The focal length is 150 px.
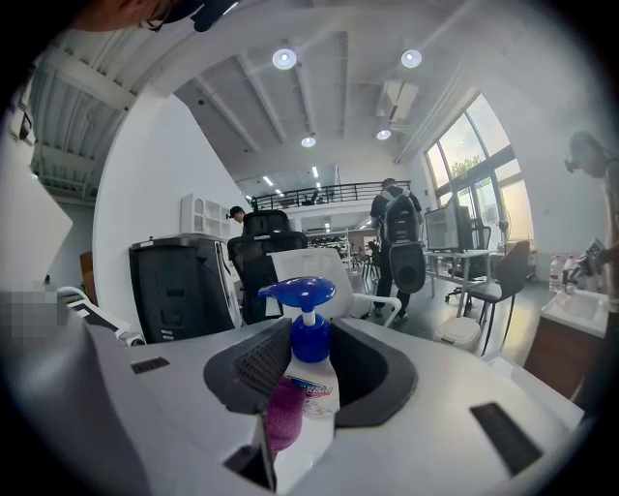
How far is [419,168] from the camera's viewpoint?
14.696 feet

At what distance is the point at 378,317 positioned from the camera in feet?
4.83

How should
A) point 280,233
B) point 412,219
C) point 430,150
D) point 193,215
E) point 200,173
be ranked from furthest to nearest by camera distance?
point 430,150 > point 200,173 > point 193,215 > point 412,219 > point 280,233

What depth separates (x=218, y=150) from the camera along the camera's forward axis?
15.654 ft

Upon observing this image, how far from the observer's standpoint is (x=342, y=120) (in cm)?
447.4

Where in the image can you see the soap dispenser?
(308, 383)

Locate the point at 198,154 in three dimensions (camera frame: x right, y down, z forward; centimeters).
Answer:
(-206.4, -171.8, 204.5)

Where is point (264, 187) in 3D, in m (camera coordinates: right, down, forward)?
(-2.032, -2.657, 6.064)

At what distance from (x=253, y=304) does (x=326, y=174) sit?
617.3cm

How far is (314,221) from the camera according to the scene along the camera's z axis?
6054 millimetres

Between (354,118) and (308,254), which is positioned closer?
(308,254)

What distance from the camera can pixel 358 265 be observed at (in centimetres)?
558.5

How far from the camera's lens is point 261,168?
216.43 inches

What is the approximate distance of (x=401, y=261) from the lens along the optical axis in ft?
3.91

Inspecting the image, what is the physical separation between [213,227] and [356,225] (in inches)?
229.18

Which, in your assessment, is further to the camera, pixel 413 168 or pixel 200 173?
pixel 413 168

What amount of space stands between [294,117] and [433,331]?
22.319ft

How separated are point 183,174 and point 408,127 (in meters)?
6.76
